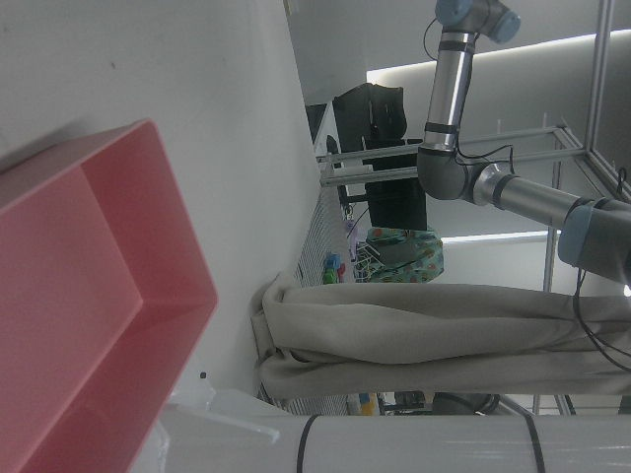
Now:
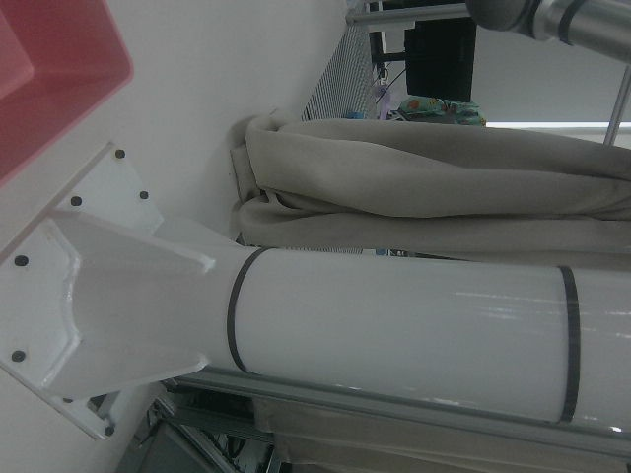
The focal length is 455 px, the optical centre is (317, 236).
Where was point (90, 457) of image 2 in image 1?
out of view
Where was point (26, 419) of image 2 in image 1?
out of view
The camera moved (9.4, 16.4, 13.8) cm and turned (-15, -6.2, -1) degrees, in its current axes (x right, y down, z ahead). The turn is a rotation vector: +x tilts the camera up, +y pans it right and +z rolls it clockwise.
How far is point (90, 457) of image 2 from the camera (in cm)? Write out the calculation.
Same point in image 1: out of view, so can't triangulate
Depth by eye ~ 47.6 cm
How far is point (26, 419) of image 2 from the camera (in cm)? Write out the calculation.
Same point in image 1: out of view, so can't triangulate
Depth by eye ~ 40.3 cm
